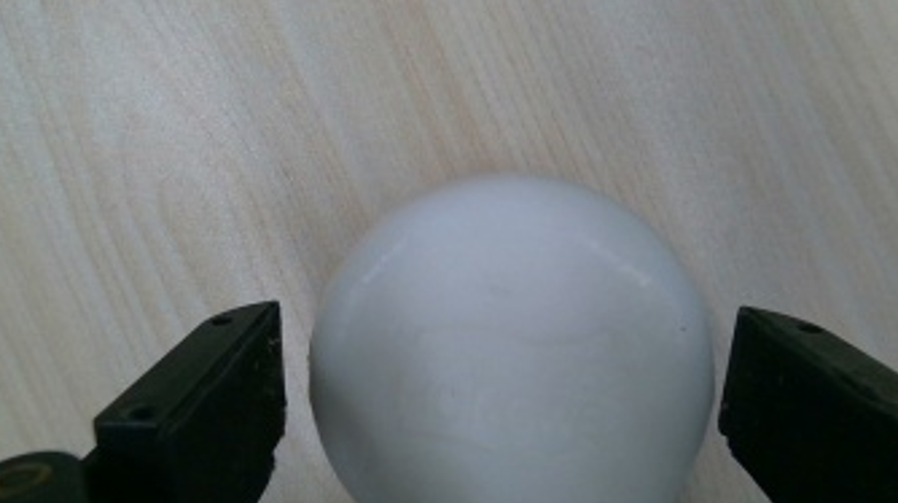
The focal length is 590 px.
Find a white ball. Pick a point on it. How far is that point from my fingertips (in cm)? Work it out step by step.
Where the fingertips would meet: at (491, 324), depth ~ 11.2 cm
White ball: at (512, 348), depth ~ 8.9 cm
Forward = object depth - fingertip depth = 8.9 - 11.2 = -2.3 cm
Right of the fingertips ~ 0.1 cm
Down from the fingertips ~ 0.2 cm
Straight-line distance = sqrt(forward**2 + right**2 + down**2) = sqrt((-2.3)**2 + 0.1**2 + 0.2**2) = 2.3 cm
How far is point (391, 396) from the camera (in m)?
0.090
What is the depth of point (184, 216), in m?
0.124
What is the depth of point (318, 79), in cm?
12.0
